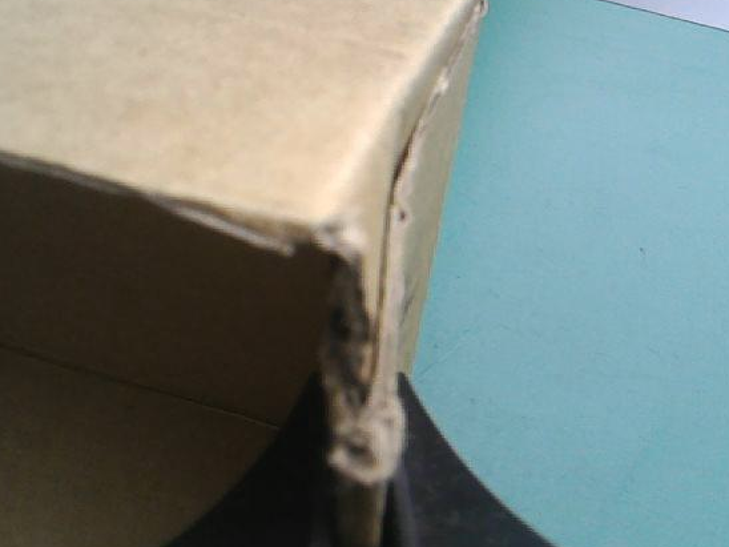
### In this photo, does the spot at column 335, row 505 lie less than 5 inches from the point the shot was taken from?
Yes

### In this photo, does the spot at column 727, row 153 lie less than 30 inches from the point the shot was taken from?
Yes

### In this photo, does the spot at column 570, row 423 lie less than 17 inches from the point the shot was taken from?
Yes

